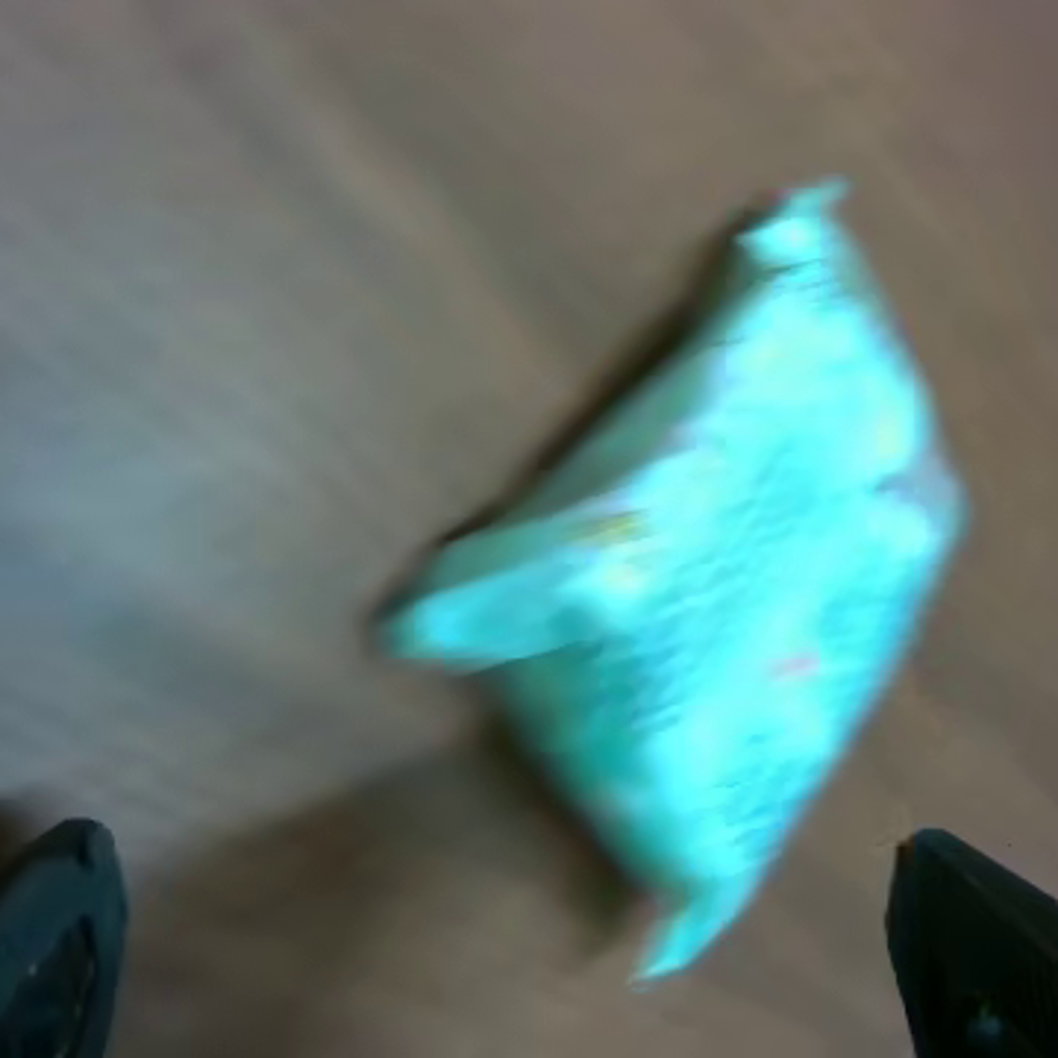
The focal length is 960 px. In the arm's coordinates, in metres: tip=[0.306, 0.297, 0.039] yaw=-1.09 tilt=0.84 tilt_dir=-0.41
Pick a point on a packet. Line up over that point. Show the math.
Packet: pixel (700, 648)
Where the gripper would land: (308, 795)
Offset right in the image: about 0.062 m
Offset up in the image: about 0.018 m
Image right, in the arm's axes = (cos(yaw), sin(yaw)) = (cos(-1.09), sin(-1.09)) = (0.462, -0.887)
Image up, in the arm's axes = (-sin(yaw), cos(yaw)) = (0.887, 0.462)
Move = offset right * image right + offset up * image up = 0.062 * (0.462, -0.887) + 0.018 * (0.887, 0.462) = (0.045, -0.047) m
New position = tip + move = (0.306, 0.297) + (0.045, -0.047) = (0.351, 0.250) m
Length of the move = sqrt(0.045^2 + (-0.047)^2) = 0.065 m
Lined up before the move (within 0.02 m)? 0.065 >= 0.02, so no
